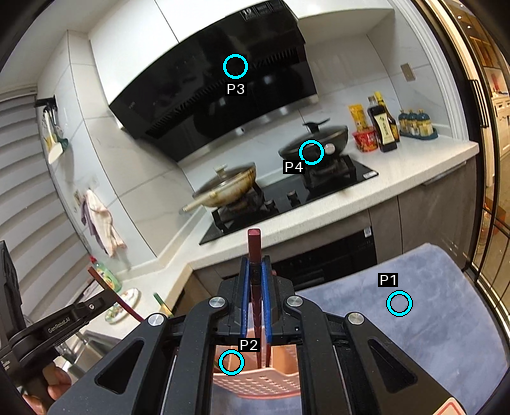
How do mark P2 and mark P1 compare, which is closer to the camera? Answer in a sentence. Mark P2 is closest.
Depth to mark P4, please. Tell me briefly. Close to 0.683 m.
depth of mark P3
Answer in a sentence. Its depth is about 0.628 m.
